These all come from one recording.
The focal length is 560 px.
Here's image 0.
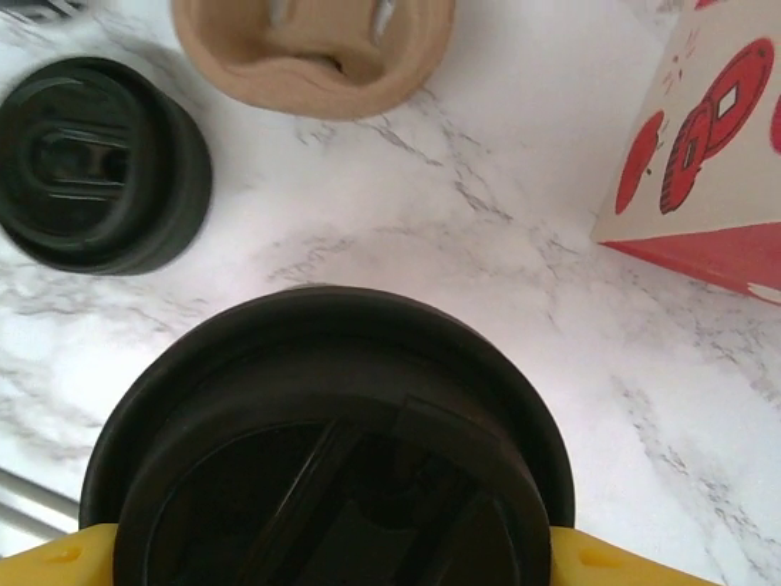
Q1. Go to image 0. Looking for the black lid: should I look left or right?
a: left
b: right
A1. a

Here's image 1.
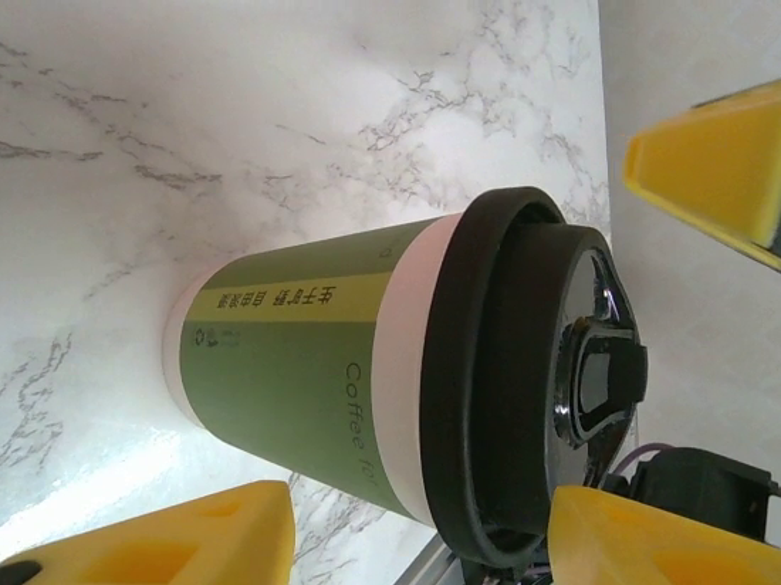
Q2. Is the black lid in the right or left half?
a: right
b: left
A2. a

